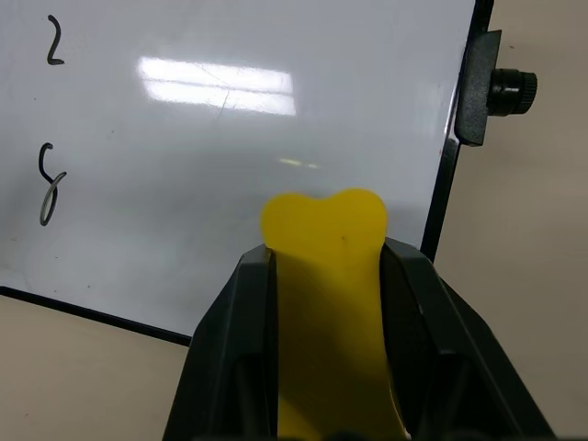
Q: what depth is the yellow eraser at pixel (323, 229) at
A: 3.6 in
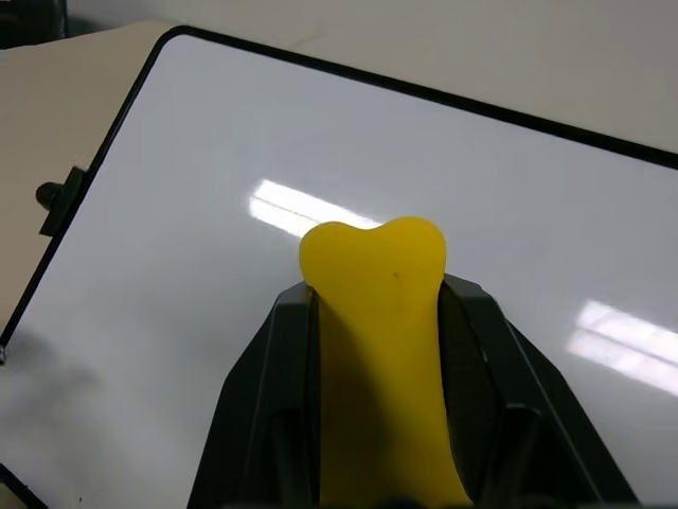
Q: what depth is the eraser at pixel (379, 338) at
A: 3.4 in
